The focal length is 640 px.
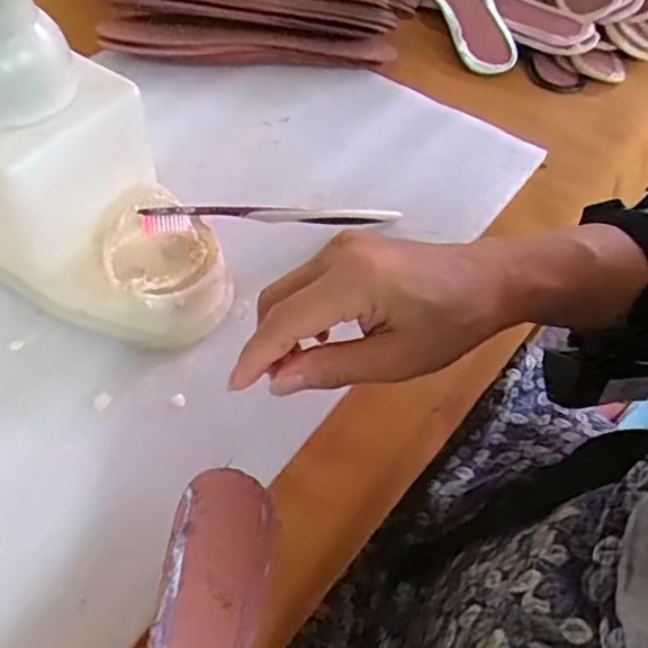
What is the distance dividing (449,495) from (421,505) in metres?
0.023

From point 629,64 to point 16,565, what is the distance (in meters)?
0.616

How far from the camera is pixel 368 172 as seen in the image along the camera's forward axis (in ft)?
1.638

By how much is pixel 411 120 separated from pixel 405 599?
0.367 metres

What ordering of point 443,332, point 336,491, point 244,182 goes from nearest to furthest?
point 443,332
point 336,491
point 244,182

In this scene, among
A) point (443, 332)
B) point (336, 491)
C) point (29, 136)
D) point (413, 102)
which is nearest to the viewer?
point (443, 332)

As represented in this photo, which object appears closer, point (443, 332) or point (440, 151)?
point (443, 332)

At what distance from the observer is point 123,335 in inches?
15.38

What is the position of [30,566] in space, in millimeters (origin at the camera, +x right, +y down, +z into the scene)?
(-144, 119, 317)

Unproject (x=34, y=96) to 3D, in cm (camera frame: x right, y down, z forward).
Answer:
(-15.3, -12.0, 33.1)

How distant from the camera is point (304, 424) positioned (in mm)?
367

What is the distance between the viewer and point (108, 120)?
1.171ft

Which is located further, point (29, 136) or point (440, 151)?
point (440, 151)

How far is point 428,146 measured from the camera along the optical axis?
51.8 centimetres

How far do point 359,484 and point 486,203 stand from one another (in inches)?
9.37

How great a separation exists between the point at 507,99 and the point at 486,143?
8.4 centimetres

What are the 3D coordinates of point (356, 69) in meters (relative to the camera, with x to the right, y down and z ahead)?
(0.028, -0.225, 0.561)

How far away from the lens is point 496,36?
57.7 cm

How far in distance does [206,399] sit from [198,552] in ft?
0.380

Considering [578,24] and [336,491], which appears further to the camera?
[578,24]

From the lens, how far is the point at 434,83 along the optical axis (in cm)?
57.5

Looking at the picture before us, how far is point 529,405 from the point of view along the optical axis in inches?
20.54

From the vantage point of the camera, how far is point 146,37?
1.751 ft
